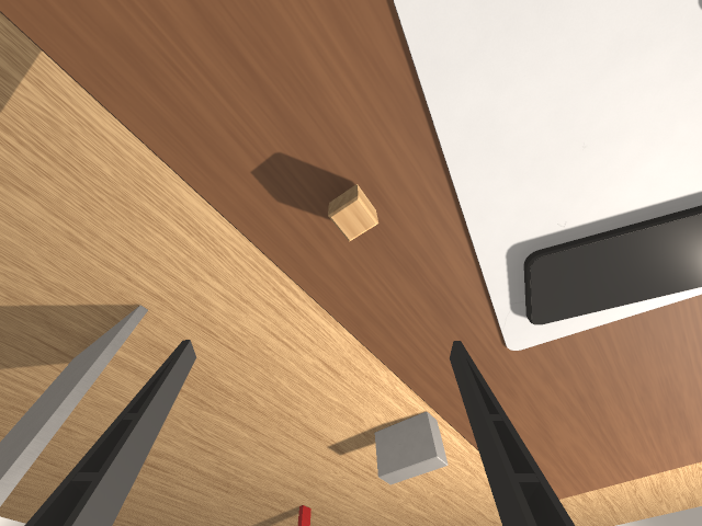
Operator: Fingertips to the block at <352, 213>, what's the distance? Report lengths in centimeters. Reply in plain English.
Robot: The straight-line distance between the gripper tips and the block at <352, 213> is 10 cm.
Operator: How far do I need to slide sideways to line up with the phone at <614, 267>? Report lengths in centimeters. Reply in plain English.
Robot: Taken left-right from the claw, the phone at <614, 267> is located 21 cm to the right.
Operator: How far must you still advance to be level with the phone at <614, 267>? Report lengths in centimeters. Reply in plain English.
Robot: Counting only the direction the gripper points, the phone at <614, 267> is ahead of the jaw tips by 12 cm.
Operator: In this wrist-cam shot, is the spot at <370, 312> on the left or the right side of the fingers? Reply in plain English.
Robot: To bring the tool in line with the spot at <370, 312>, nudge it right.
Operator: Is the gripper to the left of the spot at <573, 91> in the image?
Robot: Yes.
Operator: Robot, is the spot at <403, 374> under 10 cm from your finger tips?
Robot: No.
